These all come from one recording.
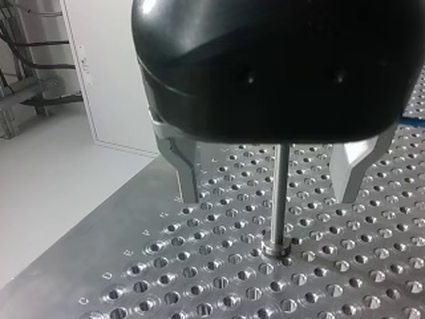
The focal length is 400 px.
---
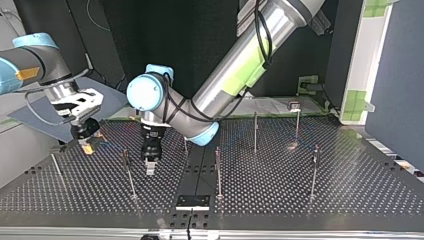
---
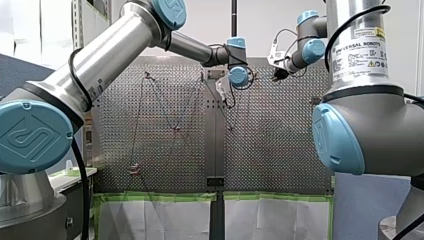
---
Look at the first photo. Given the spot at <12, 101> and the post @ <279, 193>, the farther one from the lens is the spot at <12, 101>.
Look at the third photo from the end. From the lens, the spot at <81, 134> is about 190 centimetres away.
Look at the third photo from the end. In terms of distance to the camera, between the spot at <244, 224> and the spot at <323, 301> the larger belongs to the spot at <244, 224>.
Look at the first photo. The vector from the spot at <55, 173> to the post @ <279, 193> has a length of 155 centimetres.
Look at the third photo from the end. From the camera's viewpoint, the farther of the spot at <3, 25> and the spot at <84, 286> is the spot at <3, 25>.
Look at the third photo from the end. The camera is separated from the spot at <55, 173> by 163 centimetres.
